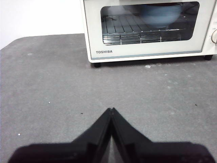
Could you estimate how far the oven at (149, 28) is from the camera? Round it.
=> 0.37 metres
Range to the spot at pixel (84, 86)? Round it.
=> 0.36 metres
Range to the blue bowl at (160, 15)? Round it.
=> 0.35 metres
